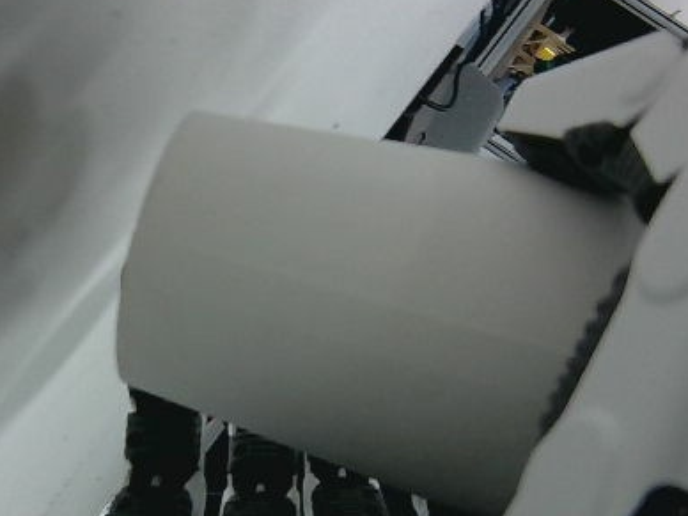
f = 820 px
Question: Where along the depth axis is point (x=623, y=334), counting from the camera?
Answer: 8.9 cm

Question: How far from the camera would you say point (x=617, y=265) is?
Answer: 11.8 cm

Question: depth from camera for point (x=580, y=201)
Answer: 12.5 cm

